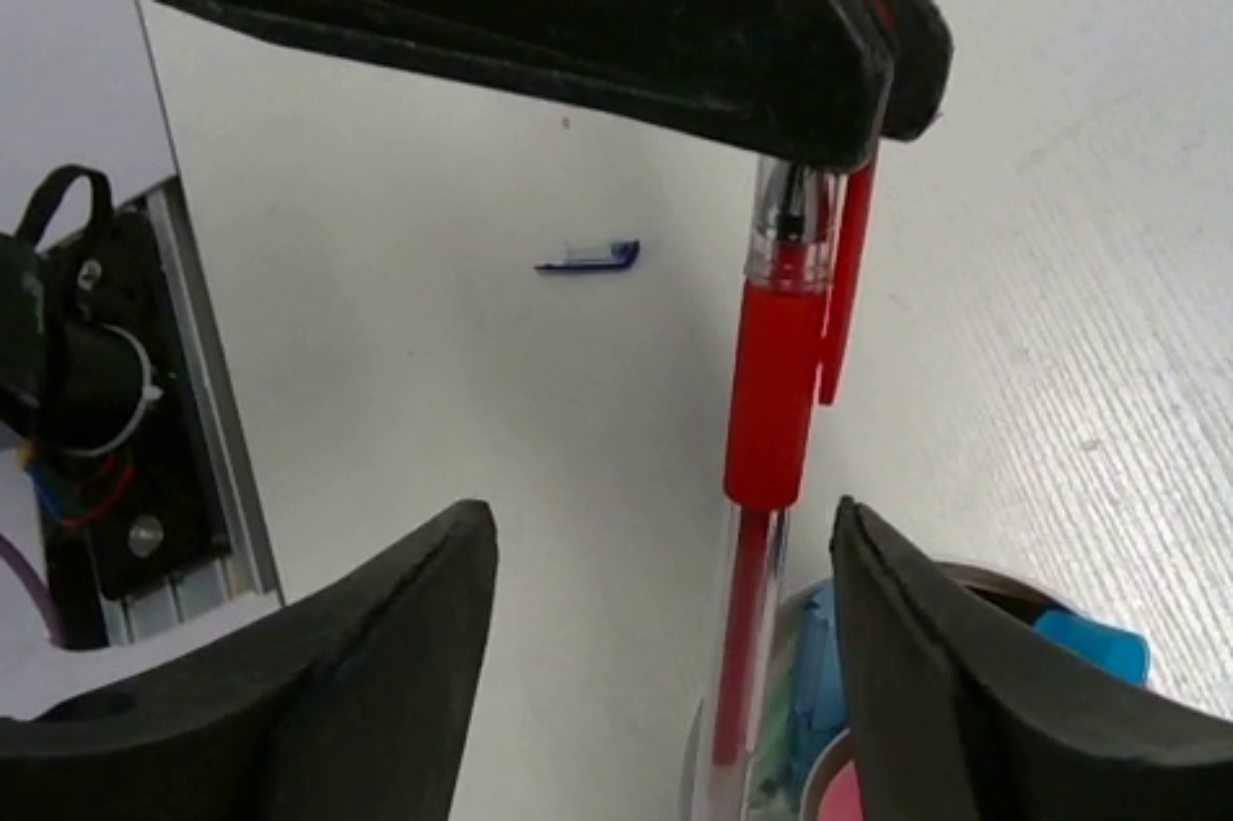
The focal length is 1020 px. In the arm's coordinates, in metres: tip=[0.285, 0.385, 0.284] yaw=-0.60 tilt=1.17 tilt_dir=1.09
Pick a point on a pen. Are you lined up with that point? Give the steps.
Pen: at (788, 358)
Where the gripper would land if it went straight down: (870, 633)
Gap right in the image ≈ 0.026 m (measured in the arm's xy plane; from this camera angle, the point appears left of the landing spot)
Gap up in the image ≈ 0.014 m
Image right, in the arm's axes = (cos(yaw), sin(yaw)) = (cos(-0.60), sin(-0.60)) = (0.825, -0.565)
Image up, in the arm's axes = (-sin(yaw), cos(yaw)) = (0.565, 0.825)
Move = gap right * image right + gap up * image up = 0.026 * (0.825, -0.565) + 0.014 * (0.565, 0.825) = (0.029, -0.003) m
Goal = tip + move = (0.285, 0.385) + (0.029, -0.003) = (0.314, 0.382) m
Distance to move = sqrt(0.029^2 + (-0.003)^2) = 0.029 m
Lined up (within 0.02 m)? 0.029 >= 0.02, so no
